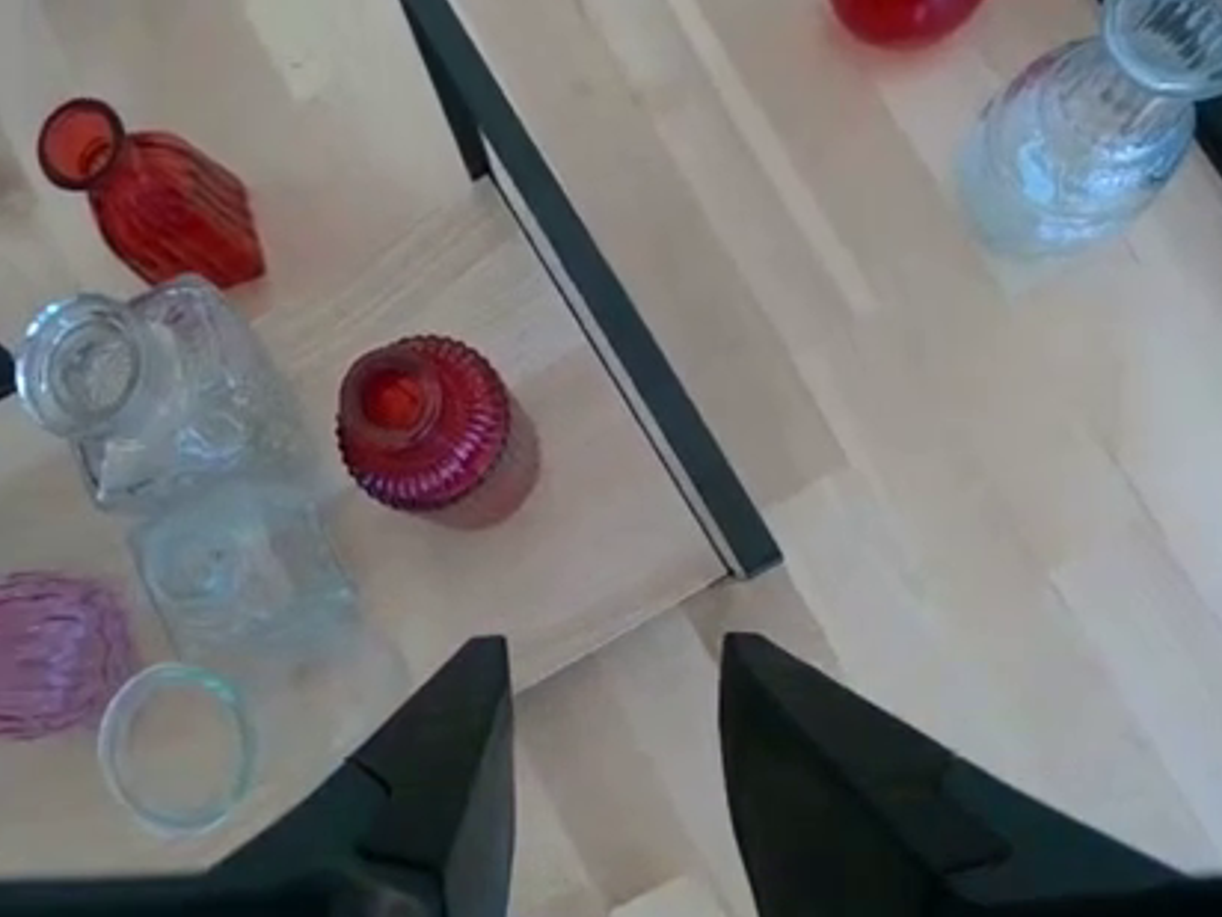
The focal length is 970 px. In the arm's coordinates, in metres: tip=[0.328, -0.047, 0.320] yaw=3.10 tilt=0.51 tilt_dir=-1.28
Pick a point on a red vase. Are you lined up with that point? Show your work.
Red vase: at (167, 194)
Going straight down, the gripper lands at: (668, 659)
Offset right in the image ≈ -0.203 m
Offset up in the image ≈ 0.194 m
Image right, in the arm's axes = (cos(yaw), sin(yaw)) = (cos(3.10), sin(3.10)) = (-0.999, 0.042)
Image up, in the arm's axes = (-sin(yaw), cos(yaw)) = (-0.042, -0.999)
Move = offset right × image right + offset up × image up = -0.203 × (-0.999, 0.042) + 0.194 × (-0.042, -0.999) = (0.195, -0.202) m
Goal = tip + move = (0.328, -0.047) + (0.195, -0.202) = (0.523, -0.249) m
Length of the move = √(0.195² + (-0.202)²) = 0.281 m
Lined up (within 0.02 m)? 0.281 ≥ 0.02, so no
